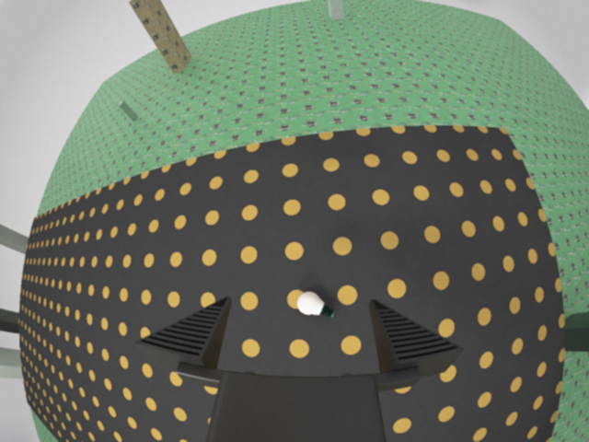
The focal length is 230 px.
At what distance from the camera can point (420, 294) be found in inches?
9.07

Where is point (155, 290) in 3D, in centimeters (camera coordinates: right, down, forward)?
(-20.5, 10.3, 29.0)

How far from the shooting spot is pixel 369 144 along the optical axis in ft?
1.032

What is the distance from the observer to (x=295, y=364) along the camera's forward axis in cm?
22.7

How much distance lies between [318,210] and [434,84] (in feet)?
6.646

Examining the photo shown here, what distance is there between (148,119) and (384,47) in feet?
8.477

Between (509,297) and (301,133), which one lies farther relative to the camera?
(301,133)

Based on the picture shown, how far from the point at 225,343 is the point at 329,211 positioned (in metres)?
0.210

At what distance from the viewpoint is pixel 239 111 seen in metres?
1.682

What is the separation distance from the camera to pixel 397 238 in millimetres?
259

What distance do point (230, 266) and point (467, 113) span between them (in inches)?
78.36

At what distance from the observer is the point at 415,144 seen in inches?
11.88

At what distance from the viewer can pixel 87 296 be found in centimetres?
31.2

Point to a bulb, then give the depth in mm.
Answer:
[314,305], 229 mm

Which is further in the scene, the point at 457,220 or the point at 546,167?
the point at 546,167

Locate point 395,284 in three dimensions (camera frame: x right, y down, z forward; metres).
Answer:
(0.115, 0.072, 0.241)

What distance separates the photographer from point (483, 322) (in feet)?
0.648
